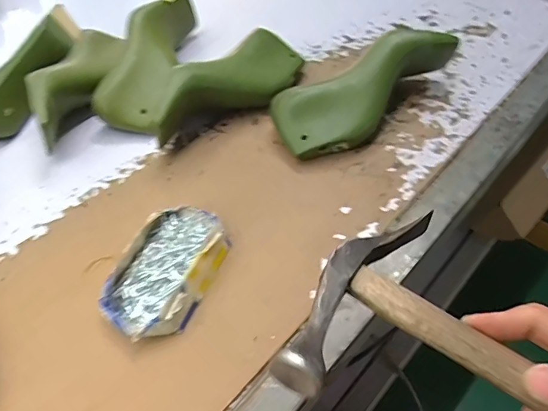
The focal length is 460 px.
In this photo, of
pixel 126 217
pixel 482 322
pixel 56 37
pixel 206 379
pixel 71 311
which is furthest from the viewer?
pixel 56 37

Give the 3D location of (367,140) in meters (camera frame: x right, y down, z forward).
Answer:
(0.105, -0.074, 0.513)

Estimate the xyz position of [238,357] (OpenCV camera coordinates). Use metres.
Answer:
(-0.030, 0.128, 0.386)

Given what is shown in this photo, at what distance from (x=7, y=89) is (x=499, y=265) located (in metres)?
1.17

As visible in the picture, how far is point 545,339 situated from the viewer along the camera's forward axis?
24.7 centimetres

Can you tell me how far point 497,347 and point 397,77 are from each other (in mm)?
370

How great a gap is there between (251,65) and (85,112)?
22.0 cm

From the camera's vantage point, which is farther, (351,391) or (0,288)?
(351,391)

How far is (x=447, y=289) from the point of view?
3.163 ft

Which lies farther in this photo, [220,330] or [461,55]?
[461,55]

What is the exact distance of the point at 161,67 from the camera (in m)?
0.59

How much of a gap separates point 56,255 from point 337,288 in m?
0.34

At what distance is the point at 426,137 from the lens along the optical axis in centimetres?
50.6

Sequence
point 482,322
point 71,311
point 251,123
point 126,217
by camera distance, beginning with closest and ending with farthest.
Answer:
point 482,322 → point 71,311 → point 126,217 → point 251,123

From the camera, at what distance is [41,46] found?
1.995ft

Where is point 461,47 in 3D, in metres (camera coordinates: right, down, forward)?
(0.250, -0.210, 0.603)

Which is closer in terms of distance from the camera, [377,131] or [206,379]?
[206,379]

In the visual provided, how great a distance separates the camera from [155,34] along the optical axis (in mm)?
615

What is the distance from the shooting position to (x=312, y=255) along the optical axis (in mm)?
440

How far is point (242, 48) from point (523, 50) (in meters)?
0.36

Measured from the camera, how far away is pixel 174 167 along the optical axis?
0.53 m

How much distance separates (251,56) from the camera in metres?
0.56

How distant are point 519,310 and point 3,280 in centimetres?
45.5
